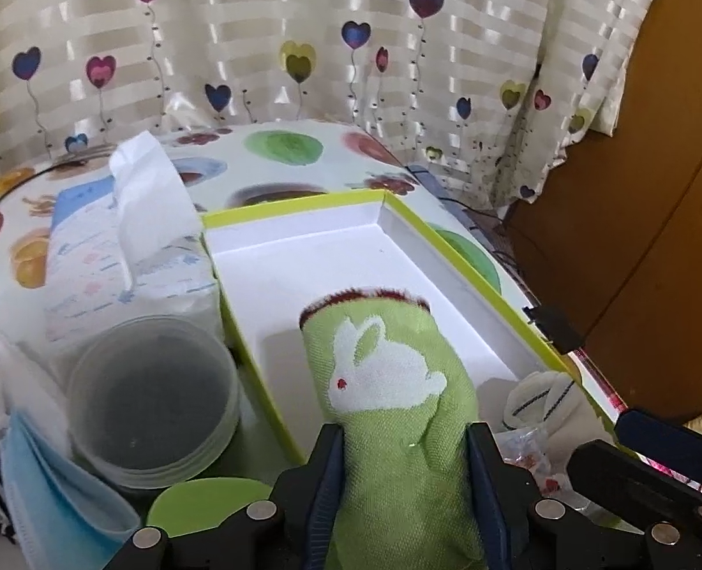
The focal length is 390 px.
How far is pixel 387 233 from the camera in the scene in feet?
1.052

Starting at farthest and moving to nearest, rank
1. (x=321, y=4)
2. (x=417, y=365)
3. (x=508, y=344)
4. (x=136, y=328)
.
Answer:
(x=321, y=4), (x=508, y=344), (x=136, y=328), (x=417, y=365)

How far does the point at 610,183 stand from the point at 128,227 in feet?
3.098

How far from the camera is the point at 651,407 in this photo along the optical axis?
71.6 cm

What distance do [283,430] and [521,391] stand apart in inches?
4.52

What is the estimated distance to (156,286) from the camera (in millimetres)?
152

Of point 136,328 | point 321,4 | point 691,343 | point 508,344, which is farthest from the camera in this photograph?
point 691,343

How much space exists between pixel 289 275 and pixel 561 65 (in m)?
0.783

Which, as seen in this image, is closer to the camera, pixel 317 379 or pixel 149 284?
pixel 317 379

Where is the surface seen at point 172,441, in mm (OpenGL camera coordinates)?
(-60, -49, -112)

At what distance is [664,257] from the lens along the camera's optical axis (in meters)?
0.660

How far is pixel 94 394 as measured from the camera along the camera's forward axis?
0.386ft

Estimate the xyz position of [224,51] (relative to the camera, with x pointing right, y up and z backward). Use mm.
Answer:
(-199, 352, -496)

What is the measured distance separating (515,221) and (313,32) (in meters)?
0.750

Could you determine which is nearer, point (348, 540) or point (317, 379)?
point (348, 540)

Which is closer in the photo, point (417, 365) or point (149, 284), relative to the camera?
point (417, 365)

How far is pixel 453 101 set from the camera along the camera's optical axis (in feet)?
2.338

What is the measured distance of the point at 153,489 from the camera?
105 mm

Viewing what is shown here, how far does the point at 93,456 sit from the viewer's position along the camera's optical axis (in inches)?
3.99

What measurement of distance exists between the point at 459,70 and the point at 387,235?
1.790ft

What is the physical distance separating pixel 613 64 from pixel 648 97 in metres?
0.107

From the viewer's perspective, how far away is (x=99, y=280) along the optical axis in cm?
14.5

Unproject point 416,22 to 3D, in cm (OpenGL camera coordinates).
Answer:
(9.8, 47.9, -59.0)
